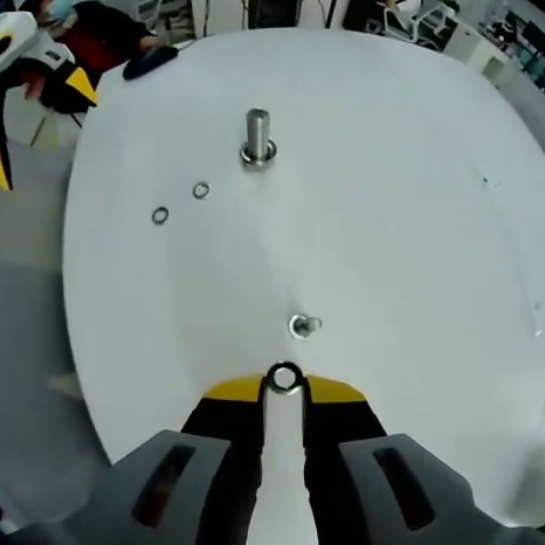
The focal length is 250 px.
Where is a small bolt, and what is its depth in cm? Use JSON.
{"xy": [302, 325], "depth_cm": 20.4}
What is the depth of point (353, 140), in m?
0.261
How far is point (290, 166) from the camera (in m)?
0.244
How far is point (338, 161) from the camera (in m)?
0.249
